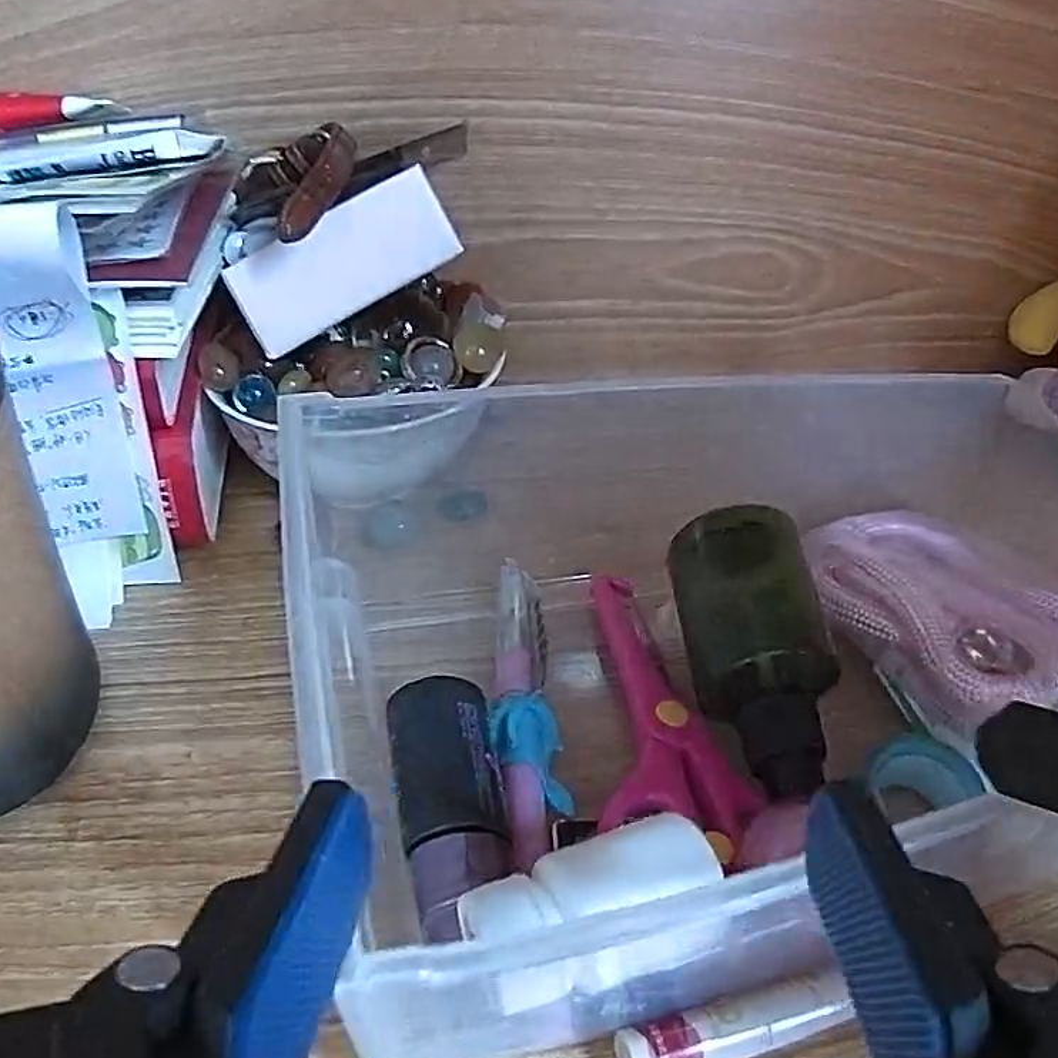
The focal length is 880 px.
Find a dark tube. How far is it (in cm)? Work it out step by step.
Position in the image: (439, 780)
Opposite edges: (399, 815), (504, 796)
Size in the image = √((504 − 399)² + (815 − 796)²) = 107 px
Physical size ≈ 2.5 cm
Depth = focal length × physical size ÷ size in the image = 880 × 2.5 ÷ 107 = 20.6 cm
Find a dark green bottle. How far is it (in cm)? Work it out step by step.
Position in the image: (750, 610)
Opposite edges: (691, 673), (831, 638)
Size in the image = √((831 − 691)² + (673 − 638)²) = 144 px
Physical size ≈ 3.9 cm
Depth = focal length × physical size ÷ size in the image = 880 × 3.9 ÷ 144 = 23.8 cm
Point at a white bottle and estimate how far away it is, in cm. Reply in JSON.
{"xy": [595, 881], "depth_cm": 15.8}
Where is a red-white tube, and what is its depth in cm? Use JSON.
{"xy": [730, 1030], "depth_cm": 17.0}
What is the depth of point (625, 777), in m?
0.235
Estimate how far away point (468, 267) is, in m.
0.334
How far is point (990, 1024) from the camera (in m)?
0.069
